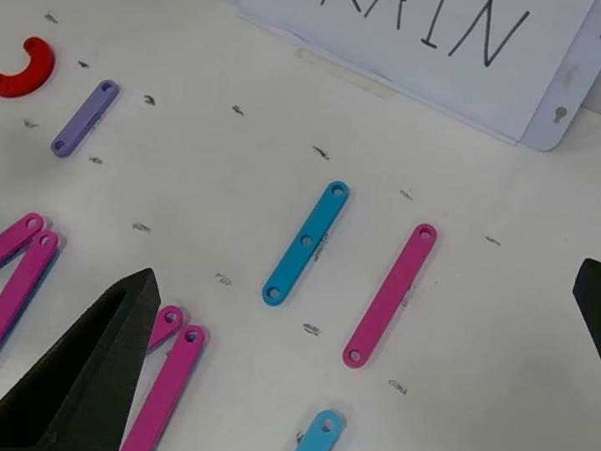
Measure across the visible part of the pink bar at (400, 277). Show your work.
Physical span ≈ 13.0 cm
Endpoints: (349, 367), (430, 225)
Span in the image = √((430 − 349)² + (367 − 225)²) = 163 px
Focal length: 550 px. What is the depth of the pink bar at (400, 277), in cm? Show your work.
Distance from the camera = focal length × physical span ÷ span in the image = 550 × 13.0 ÷ 163 = 43.9 cm
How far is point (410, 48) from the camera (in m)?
0.456
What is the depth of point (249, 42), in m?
0.512
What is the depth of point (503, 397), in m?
0.386
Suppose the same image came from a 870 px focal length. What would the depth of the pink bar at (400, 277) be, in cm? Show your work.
Distance from the camera = focal length × physical span ÷ span in the image = 870 × 13.0 ÷ 163 = 69.4 cm
